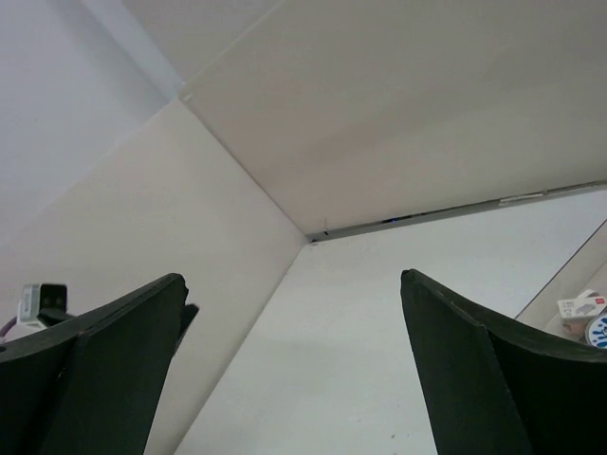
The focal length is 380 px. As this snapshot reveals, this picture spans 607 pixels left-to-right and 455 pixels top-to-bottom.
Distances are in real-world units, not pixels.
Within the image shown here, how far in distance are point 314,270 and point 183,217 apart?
37.6 cm

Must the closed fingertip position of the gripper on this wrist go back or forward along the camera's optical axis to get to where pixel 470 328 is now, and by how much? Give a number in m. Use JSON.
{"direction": "back", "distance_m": 0.063}

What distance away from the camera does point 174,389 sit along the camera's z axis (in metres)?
0.887

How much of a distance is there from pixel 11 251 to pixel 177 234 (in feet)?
1.104

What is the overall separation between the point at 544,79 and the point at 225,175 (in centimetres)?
77.0

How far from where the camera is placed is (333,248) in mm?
1070

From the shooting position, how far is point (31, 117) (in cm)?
78.4

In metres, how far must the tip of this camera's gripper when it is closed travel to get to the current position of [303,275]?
0.920

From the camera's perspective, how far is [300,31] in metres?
0.737

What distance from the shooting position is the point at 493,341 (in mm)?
79

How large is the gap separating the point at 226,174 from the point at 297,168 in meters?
0.207

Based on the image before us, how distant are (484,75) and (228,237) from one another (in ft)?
2.349

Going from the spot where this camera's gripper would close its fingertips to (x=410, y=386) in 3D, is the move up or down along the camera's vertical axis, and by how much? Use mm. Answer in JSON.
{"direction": "down", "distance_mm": 229}

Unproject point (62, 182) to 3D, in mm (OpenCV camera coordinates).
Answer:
(-528, -105, 807)

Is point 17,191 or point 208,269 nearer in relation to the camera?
point 17,191

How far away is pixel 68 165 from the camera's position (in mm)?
819

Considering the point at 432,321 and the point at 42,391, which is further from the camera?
the point at 432,321

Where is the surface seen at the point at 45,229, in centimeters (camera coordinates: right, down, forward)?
(-53.0, -0.1, 75.5)

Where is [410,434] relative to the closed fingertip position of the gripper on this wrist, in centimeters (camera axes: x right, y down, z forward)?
(15.6, 27.5, 38.7)

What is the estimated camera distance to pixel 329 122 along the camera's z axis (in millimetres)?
863

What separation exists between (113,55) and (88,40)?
5.7cm

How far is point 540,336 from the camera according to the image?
3.21 inches

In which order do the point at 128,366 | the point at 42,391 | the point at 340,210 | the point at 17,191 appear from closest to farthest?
the point at 42,391 → the point at 128,366 → the point at 17,191 → the point at 340,210

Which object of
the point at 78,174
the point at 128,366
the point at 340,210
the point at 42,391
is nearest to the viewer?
the point at 42,391

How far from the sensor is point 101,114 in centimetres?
88.0

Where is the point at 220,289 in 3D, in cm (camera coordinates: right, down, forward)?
(-22.7, 15.8, 100.2)

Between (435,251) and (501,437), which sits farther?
(435,251)
